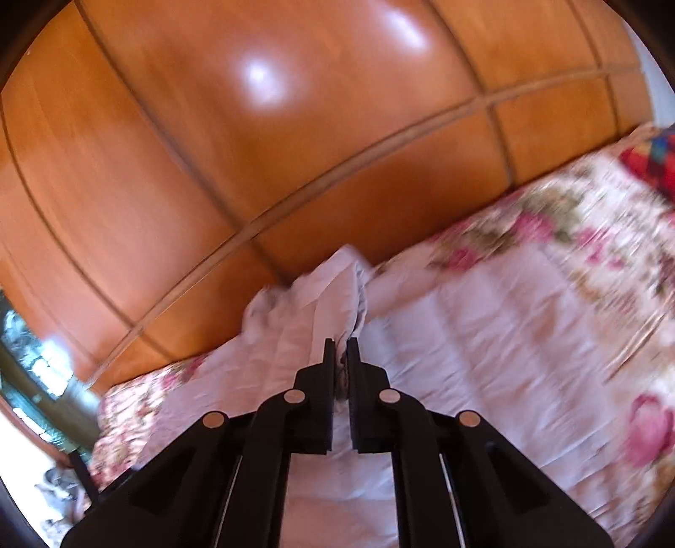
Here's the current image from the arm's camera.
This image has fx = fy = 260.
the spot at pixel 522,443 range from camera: 3.9 in
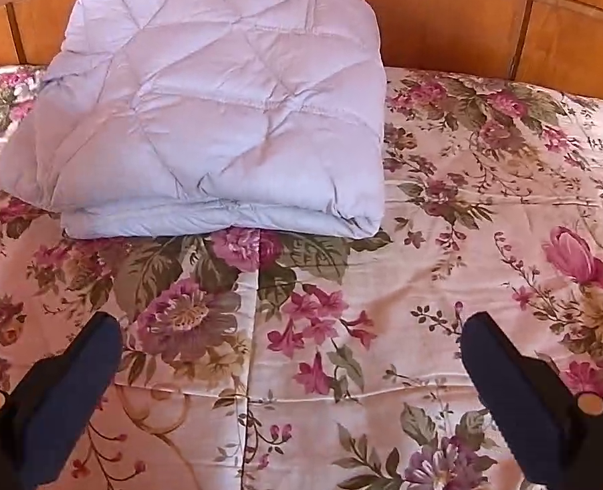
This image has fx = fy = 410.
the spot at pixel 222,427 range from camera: 7.4 in
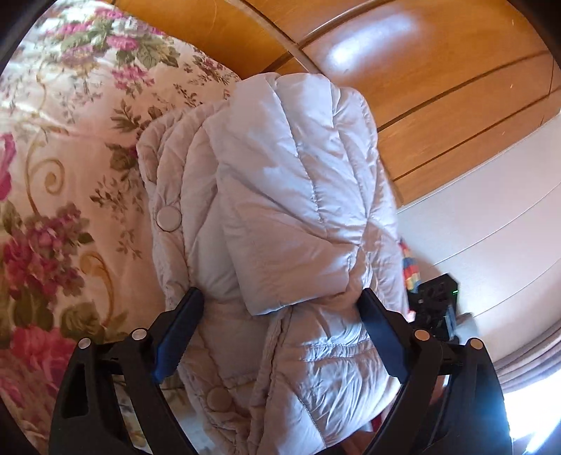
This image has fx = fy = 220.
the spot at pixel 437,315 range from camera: 8.2 in
